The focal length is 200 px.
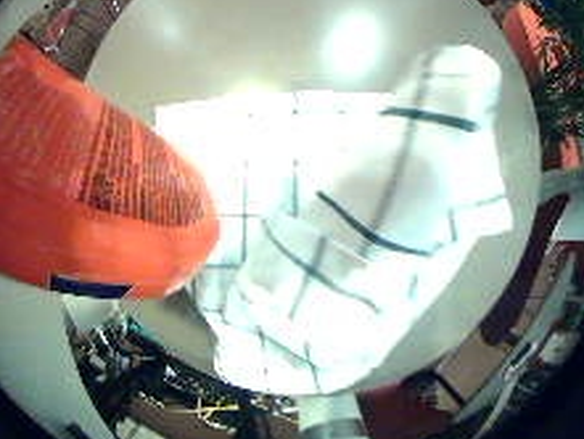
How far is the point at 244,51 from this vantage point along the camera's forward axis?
0.625ft

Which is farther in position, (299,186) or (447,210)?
(299,186)

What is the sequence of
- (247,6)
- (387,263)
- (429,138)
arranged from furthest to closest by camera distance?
(247,6) → (387,263) → (429,138)

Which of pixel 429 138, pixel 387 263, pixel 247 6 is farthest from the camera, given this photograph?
pixel 247 6

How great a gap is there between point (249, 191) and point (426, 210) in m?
0.18

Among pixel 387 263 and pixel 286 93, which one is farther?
pixel 286 93

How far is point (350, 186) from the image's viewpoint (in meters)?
0.10

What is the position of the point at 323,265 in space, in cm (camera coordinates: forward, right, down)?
(11.8, 1.8, 2.7)

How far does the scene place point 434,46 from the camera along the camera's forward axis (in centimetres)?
19.4

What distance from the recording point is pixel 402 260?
0.322 feet

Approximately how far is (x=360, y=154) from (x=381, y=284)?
0.225 ft

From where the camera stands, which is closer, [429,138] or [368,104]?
[429,138]

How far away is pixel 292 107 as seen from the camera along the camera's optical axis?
0.20 metres

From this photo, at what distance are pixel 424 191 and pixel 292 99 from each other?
18.6 cm

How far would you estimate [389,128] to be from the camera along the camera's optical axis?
0.08 meters

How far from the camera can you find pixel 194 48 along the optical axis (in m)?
0.19

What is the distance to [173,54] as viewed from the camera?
0.18 meters

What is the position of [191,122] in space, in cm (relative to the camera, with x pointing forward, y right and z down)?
(20.2, -12.3, -11.0)

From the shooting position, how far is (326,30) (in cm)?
18.9

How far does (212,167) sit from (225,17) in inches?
9.23

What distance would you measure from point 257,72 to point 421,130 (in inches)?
8.56

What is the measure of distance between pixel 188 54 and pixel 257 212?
0.791ft

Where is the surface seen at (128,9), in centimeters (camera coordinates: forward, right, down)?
(15.2, -33.1, -37.1)
